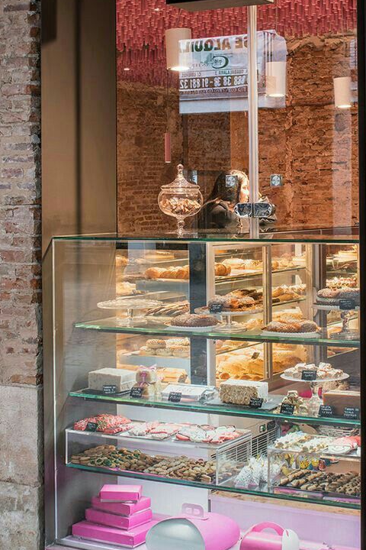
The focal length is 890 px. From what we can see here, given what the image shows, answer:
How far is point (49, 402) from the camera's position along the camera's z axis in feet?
15.8

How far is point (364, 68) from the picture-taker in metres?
3.80

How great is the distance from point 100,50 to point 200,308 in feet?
5.54

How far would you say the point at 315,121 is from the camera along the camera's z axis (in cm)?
491

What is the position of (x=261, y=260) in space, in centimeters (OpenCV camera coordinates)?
(37, -7, 415)

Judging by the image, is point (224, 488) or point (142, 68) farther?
point (142, 68)

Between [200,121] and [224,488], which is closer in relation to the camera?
[224,488]

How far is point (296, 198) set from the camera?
5.08 meters

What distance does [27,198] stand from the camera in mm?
4750

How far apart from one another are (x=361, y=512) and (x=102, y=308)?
175cm

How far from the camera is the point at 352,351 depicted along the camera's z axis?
3970 mm

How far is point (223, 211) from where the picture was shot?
16.9 feet

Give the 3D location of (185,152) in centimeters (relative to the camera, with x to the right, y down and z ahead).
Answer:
(2, -76, 549)

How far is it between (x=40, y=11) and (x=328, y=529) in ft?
10.1

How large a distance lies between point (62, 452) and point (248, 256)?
5.17ft

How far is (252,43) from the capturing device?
5.04 metres

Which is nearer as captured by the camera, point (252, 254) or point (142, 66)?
point (252, 254)

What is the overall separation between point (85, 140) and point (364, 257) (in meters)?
1.90

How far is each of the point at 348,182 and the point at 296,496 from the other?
1740 mm

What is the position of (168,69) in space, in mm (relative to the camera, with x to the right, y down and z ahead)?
(-89, -1287, 5528)

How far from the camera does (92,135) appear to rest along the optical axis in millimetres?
5051
